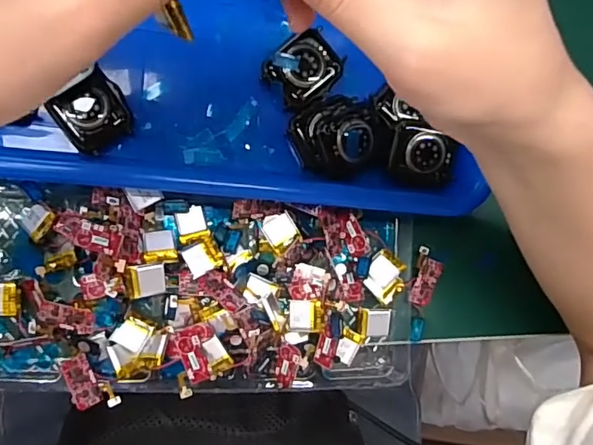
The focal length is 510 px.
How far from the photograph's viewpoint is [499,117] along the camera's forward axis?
0.171m

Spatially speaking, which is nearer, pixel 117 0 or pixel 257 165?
pixel 117 0

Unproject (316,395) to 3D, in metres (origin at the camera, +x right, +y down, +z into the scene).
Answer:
(0.016, 0.140, 0.405)

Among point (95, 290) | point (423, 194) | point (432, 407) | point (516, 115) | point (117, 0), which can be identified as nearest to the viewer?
point (117, 0)

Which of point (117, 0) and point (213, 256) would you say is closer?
point (117, 0)

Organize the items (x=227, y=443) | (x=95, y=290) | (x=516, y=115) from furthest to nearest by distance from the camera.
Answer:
(x=227, y=443)
(x=95, y=290)
(x=516, y=115)

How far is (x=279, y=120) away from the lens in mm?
308

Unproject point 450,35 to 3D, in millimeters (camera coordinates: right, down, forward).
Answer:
(43, -52, 150)

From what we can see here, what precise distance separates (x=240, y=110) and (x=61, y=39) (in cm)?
18.1

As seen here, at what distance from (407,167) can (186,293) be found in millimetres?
150

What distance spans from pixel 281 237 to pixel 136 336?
0.102 metres

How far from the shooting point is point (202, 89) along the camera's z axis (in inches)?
12.15

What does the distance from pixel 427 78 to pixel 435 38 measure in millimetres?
11

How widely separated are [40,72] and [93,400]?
0.685 ft

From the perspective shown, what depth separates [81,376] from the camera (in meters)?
0.276

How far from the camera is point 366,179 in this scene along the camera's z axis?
31.3 centimetres

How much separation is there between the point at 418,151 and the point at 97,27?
0.214 meters

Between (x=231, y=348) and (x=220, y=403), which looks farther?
(x=220, y=403)

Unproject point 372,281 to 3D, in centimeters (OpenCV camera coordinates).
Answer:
(4.6, 3.7, 31.3)

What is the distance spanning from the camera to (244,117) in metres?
0.307

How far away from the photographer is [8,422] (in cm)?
46.1

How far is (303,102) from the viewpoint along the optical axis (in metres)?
0.307

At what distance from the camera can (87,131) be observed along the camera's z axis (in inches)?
11.17
